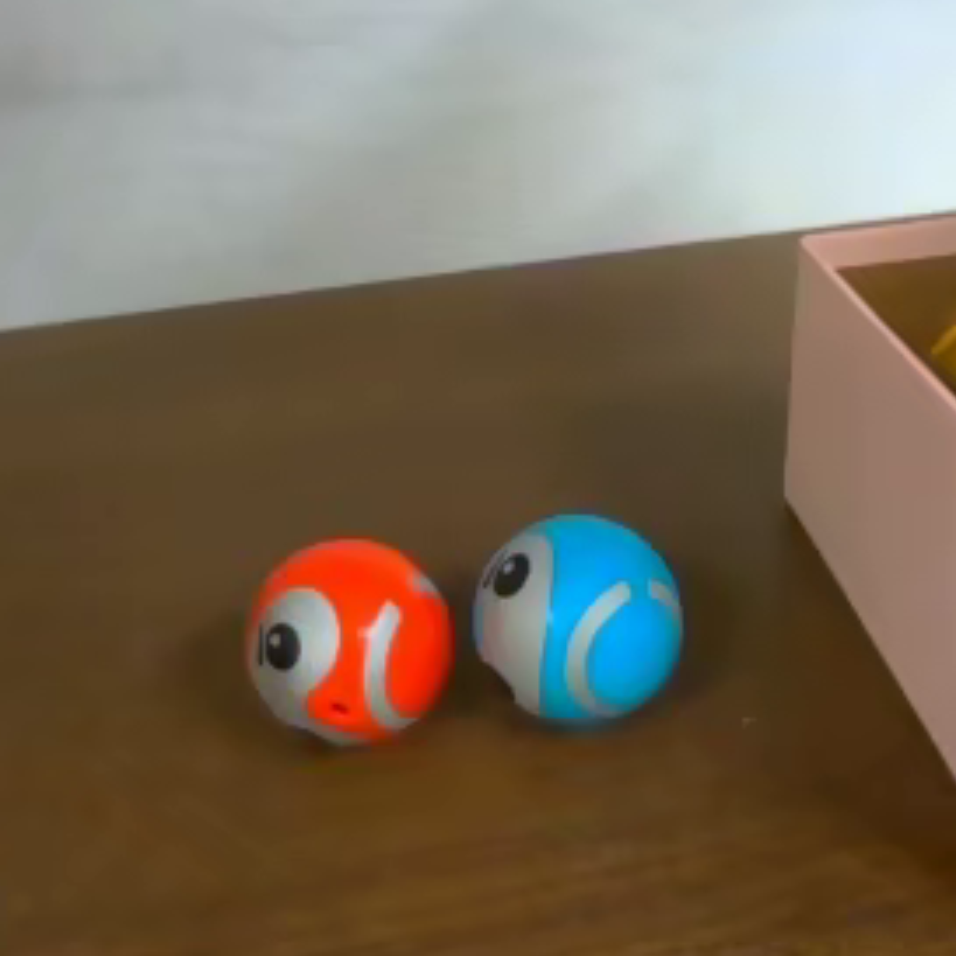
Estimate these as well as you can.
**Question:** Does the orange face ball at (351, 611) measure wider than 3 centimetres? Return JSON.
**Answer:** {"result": true}

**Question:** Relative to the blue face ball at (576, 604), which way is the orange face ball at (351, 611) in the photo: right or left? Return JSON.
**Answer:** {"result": "left"}

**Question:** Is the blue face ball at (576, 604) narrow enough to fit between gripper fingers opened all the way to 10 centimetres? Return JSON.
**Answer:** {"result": true}

